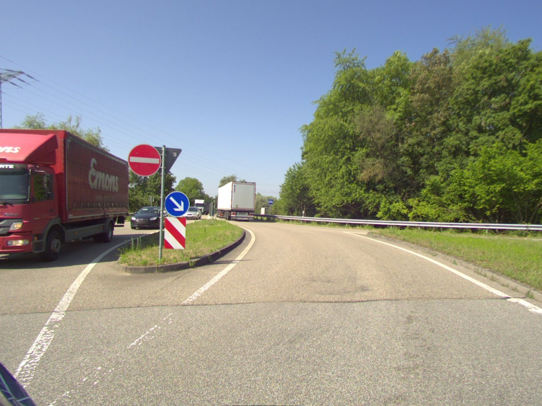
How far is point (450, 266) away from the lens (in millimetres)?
8912

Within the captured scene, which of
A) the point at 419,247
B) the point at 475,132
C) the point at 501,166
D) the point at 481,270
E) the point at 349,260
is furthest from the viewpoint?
the point at 475,132

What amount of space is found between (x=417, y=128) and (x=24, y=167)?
35.6 metres

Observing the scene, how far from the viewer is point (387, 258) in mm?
9920

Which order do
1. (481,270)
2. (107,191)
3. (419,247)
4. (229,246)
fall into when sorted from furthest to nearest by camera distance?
1. (107,191)
2. (419,247)
3. (229,246)
4. (481,270)

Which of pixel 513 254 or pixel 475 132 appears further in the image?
pixel 475 132

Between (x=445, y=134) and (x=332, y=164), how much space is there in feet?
38.1

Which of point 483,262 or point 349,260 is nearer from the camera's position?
point 483,262

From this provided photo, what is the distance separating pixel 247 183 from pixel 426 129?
1857 centimetres

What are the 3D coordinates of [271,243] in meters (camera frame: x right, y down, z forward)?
(0.01, 1.62, 13.94)

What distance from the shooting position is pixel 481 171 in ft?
86.6

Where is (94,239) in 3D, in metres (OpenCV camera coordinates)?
(-7.24, 1.45, 13.68)

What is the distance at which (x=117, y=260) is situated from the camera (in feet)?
31.5

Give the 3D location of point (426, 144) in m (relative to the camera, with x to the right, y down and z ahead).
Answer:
(16.15, -5.92, 35.32)

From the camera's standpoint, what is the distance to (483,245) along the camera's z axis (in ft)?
38.5

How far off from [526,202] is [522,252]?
20.3 m

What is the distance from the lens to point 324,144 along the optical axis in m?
36.8

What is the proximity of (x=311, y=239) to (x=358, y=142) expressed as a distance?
21.8m

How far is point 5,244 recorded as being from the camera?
795 cm

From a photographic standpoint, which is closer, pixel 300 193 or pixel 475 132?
pixel 475 132

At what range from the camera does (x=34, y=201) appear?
835 centimetres

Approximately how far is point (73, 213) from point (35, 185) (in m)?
1.31

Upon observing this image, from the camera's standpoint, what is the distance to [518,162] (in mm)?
25811
